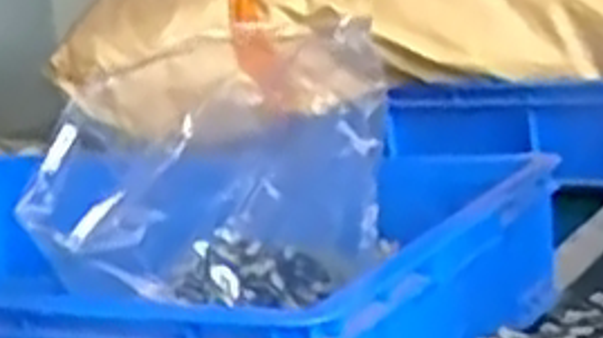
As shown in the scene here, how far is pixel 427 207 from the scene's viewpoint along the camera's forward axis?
1127mm

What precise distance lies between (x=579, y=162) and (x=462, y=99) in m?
0.138

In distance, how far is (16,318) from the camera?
80.4 cm

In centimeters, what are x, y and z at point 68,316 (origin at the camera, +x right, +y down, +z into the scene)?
(-13.6, 8.6, 77.8)

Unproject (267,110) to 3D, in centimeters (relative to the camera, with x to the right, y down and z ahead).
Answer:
(-2.2, -3.7, 85.5)

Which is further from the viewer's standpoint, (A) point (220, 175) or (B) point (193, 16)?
(B) point (193, 16)

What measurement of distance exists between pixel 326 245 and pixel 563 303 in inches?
8.67

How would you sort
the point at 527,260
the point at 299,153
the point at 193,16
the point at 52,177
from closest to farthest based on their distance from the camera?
the point at 52,177 → the point at 299,153 → the point at 527,260 → the point at 193,16

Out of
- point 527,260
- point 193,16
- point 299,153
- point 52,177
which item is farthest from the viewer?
point 193,16

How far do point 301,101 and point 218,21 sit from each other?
1.993 ft

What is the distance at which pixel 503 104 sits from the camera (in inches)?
54.55

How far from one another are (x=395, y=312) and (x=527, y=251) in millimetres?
264

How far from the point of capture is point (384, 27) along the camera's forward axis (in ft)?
4.754

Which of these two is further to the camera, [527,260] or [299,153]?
[527,260]

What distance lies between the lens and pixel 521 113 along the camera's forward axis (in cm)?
137.2

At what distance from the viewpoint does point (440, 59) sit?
1442 mm

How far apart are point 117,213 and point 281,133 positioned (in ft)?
0.401

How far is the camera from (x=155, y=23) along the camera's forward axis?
4.529ft

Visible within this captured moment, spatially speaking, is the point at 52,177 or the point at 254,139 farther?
the point at 254,139

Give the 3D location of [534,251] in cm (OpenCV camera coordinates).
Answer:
(18.2, 6.5, 103.5)

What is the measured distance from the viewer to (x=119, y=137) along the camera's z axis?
143.6cm

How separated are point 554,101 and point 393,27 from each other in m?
0.202

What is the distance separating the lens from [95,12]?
4.623 feet
